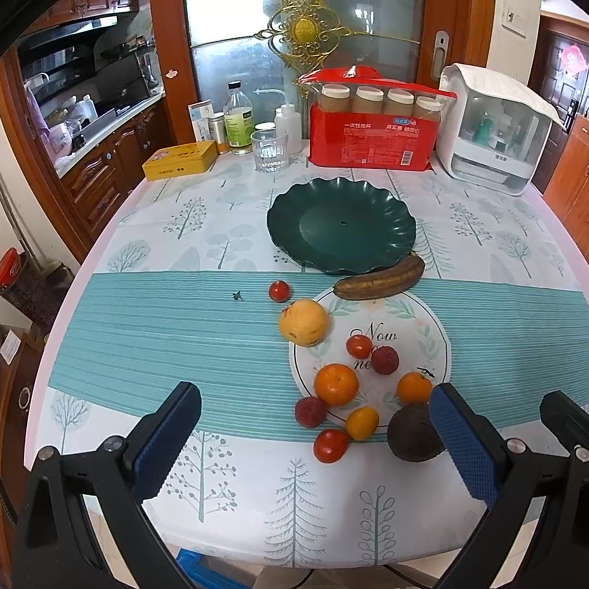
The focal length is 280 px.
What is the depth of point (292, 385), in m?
0.305
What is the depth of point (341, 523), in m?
0.218
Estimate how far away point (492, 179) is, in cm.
54.3
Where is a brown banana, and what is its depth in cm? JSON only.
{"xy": [393, 281], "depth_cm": 34.8}
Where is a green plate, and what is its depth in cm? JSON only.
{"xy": [340, 225], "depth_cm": 44.4}
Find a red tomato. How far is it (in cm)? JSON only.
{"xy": [332, 442], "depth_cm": 24.5}
